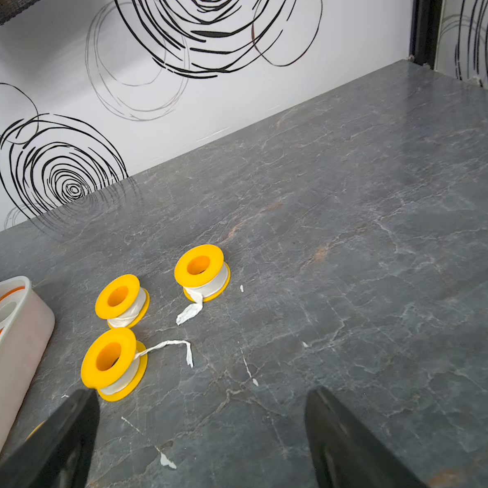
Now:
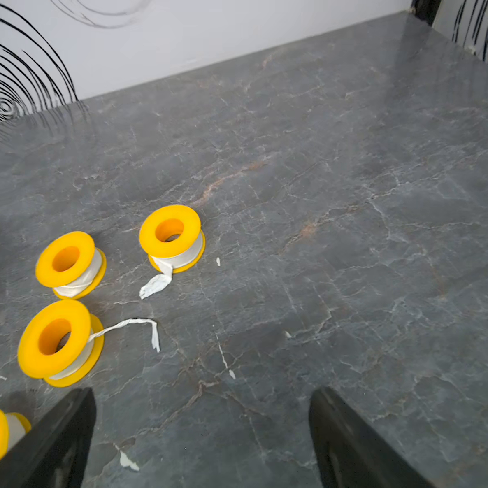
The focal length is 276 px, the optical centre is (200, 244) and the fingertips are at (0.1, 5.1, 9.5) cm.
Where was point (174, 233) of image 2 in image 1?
[203, 267]
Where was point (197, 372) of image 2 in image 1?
[225, 382]
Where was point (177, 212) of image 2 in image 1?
[205, 250]
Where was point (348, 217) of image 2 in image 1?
[357, 238]
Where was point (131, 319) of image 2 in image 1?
[169, 340]
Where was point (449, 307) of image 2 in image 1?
[459, 307]
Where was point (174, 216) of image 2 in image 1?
[202, 254]
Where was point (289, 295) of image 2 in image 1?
[304, 310]
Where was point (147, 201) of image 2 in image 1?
[182, 246]
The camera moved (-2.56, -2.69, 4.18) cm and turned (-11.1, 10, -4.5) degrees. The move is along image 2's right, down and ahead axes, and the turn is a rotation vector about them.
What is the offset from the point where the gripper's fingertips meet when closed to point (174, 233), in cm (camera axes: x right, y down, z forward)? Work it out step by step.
In image 1: (203, 267)
Lens distortion: small
Without the rotation = (203, 267) rotated by (11.1, -10, 4.5) degrees = (155, 211)
Parallax in y = 211 - 233 = -22 px
Pixels from centre = 211 - 244 = -33 px
Depth = (focal length * move down - pixels from centre * move ahead) / parallax = (276 * (-2.69) - (-33) * 4.18) / (-22) = (-742.44 - (-137.94)) / (-22) = -604.5 / (-22) = 27.5 cm
Right of the camera = (x - centre x) * depth / focal length = (174 - 200) * 27.5 / 276 = -2.6 cm
Down from the camera = (y - centre y) * depth / focal length = (233 - 244) * 27.5 / 276 = -1.1 cm
From the fingertips = (right, down, depth) - fingertips = (-2.6, -1.1, 27.5) - (0.1, 5.1, 9.5) = (-2.7, -6.2, 18.0) cm
Between the fingers? no
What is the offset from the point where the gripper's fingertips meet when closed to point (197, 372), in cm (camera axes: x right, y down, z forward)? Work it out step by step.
In image 1: (225, 382)
Lens distortion: small
Without the rotation = (225, 382) rotated by (11.1, -10, 4.5) degrees = (168, 320)
Parallax in y = 320 - 372 = -52 px
Pixels from centre = 320 - 244 = 76 px
Depth = (focal length * move down - pixels from centre * move ahead) / parallax = (276 * (-2.69) - 76 * 4.18) / (-52) = (-742.44 - 317.68) / (-52) = -1060.12 / (-52) = 20.4 cm
Right of the camera: about -0.3 cm
Down from the camera: about 8.8 cm
From the fingertips = (right, down, depth) - fingertips = (-0.3, 8.8, 20.4) - (0.1, 5.1, 9.5) = (-0.4, 3.7, 10.9) cm
Between the fingers? no
